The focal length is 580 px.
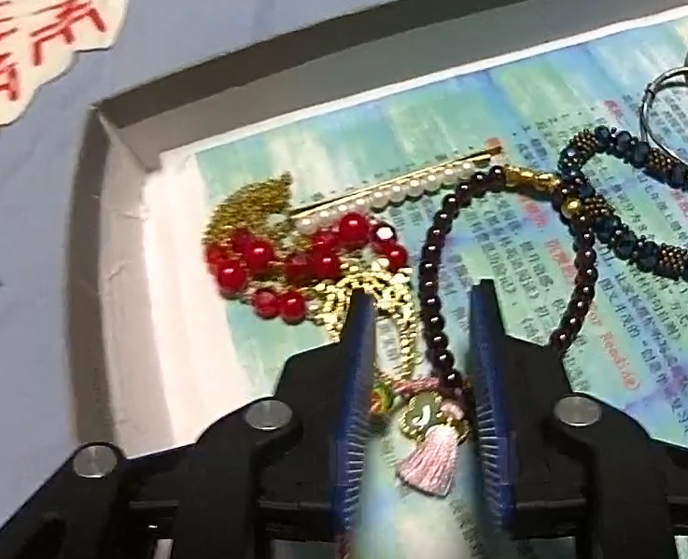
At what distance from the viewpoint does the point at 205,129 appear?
181 millimetres

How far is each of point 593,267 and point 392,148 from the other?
7.2 centimetres

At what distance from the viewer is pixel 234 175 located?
0.179 meters

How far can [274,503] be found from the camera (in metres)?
0.074

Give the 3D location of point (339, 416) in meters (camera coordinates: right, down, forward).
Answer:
(-0.001, 0.021, 0.088)

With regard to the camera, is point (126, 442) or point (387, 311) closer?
point (126, 442)

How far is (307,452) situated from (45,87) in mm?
204

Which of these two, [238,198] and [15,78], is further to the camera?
[15,78]

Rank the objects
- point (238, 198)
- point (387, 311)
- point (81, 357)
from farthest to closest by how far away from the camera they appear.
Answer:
point (238, 198), point (387, 311), point (81, 357)

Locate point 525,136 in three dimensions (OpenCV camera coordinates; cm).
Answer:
(5.7, -4.4, 17.1)

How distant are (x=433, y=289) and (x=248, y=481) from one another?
0.088 meters

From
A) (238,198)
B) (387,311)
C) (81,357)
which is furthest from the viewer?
(238,198)

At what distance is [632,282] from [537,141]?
0.181 feet

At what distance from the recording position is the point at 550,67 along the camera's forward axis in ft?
0.596

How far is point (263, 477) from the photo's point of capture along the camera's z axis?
0.256ft

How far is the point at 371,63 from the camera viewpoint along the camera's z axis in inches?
6.99

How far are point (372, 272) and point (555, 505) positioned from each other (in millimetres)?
95

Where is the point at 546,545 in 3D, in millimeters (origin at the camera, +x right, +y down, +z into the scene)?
(44, 64, 119)

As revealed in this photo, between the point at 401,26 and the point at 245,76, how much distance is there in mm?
52

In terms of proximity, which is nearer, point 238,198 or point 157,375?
point 157,375

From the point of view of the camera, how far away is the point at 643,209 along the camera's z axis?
153 mm

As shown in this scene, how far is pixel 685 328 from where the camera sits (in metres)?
0.136

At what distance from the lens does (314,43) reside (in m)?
0.166
